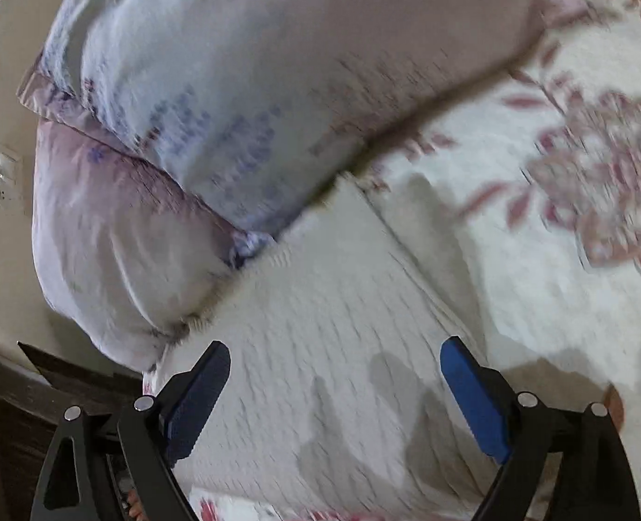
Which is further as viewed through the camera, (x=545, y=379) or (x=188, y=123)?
(x=188, y=123)

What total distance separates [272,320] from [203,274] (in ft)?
0.42

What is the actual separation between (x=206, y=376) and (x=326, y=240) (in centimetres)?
18.1

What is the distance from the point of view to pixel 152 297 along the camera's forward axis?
34.9 cm

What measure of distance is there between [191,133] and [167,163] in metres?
0.05

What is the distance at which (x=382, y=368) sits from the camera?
171mm

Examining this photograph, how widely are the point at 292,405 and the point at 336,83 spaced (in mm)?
247

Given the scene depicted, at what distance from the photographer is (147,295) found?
1.134 feet

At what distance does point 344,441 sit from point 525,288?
0.14 metres

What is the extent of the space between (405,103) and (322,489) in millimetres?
305

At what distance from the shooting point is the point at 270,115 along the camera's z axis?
8.14 inches

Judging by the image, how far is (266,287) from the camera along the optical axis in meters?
0.30

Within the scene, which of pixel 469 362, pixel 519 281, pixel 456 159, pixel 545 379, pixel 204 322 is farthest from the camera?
pixel 204 322

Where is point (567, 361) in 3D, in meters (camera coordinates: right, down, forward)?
(0.113, 0.047, 0.094)

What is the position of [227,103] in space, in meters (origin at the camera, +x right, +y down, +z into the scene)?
(-0.071, -0.118, 0.193)

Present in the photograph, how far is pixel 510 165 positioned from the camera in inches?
5.91

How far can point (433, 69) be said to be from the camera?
0.596ft

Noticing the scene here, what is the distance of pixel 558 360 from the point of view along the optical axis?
3.86 inches

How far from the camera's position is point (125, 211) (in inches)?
10.86

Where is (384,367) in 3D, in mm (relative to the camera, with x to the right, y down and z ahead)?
(39, 65, 170)

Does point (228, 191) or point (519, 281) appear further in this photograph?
point (228, 191)

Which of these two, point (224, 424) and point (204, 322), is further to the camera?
point (204, 322)

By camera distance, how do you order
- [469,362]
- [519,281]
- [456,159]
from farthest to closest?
[456,159] > [519,281] > [469,362]
